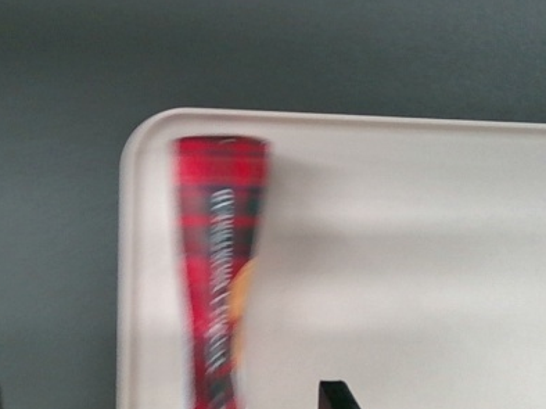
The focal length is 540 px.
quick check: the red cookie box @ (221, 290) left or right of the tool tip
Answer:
right
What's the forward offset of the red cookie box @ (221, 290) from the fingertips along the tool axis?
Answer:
It's 9.1 centimetres.
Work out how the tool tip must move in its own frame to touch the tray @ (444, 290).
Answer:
Move 17.0 centimetres to the right, 2.4 centimetres down and 17.3 centimetres forward.
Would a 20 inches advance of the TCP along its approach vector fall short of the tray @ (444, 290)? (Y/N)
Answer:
N
